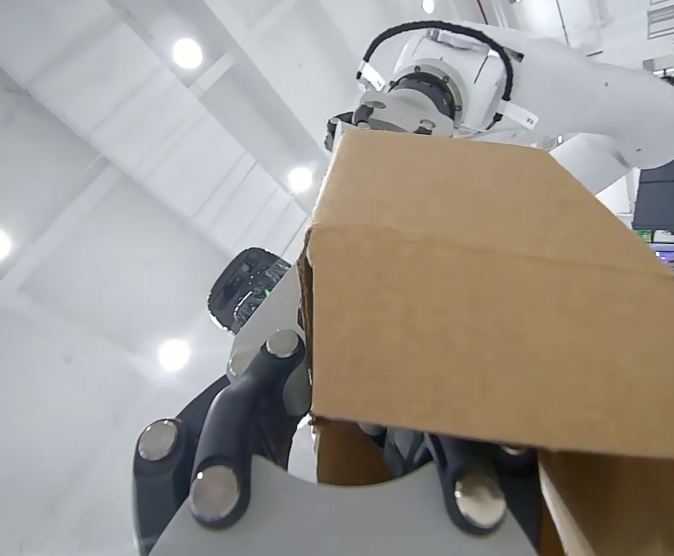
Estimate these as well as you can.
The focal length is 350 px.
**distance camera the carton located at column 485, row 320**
Somewhere near 7.3 centimetres.

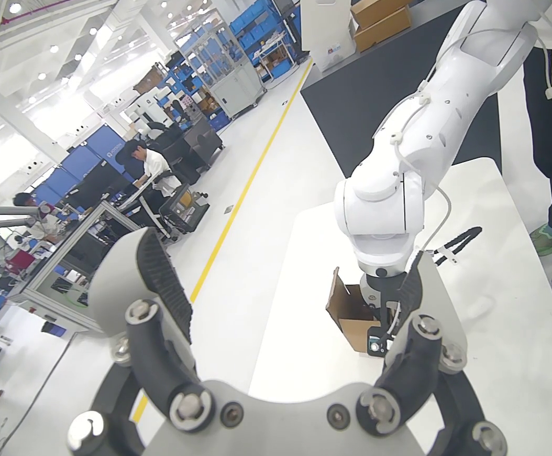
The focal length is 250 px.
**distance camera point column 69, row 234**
Somewhere near 261.1 centimetres.

